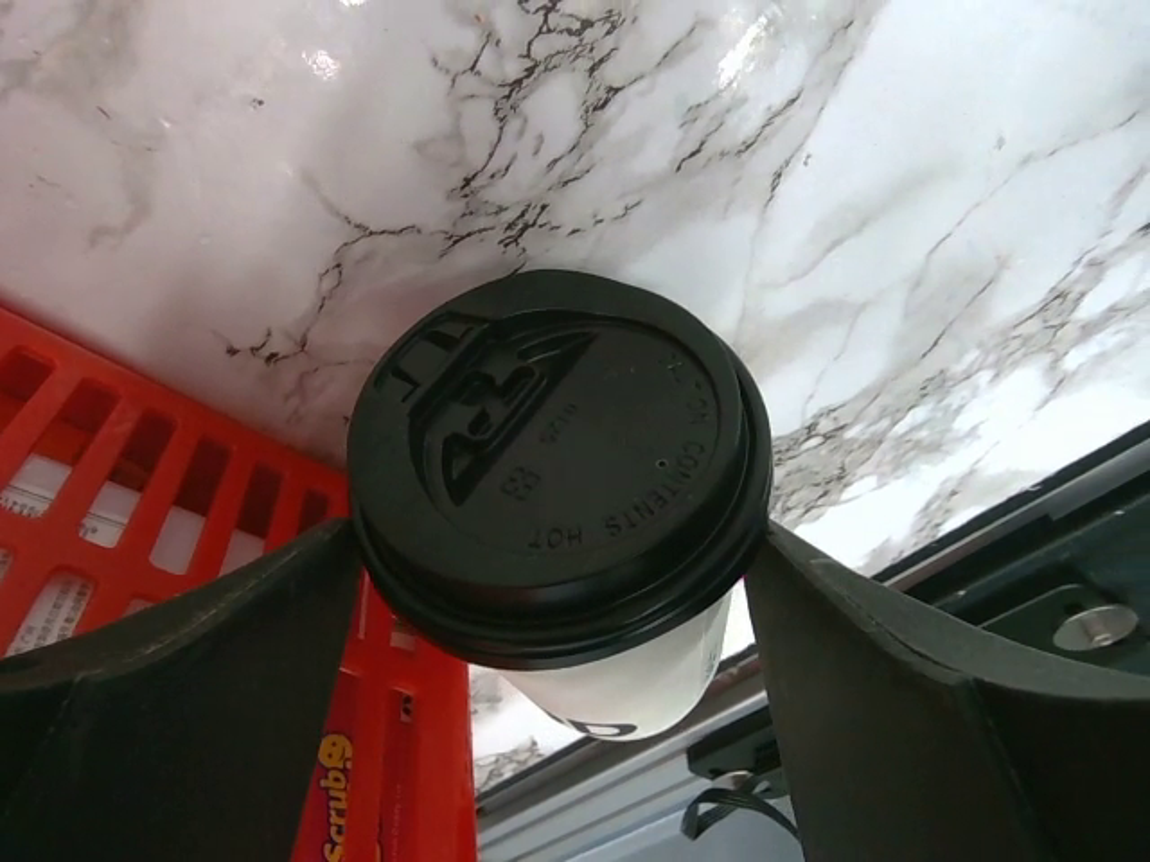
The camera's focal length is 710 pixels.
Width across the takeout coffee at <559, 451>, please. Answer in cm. 8.2 centimeters
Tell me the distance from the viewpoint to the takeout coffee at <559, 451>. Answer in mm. 131 millimeters
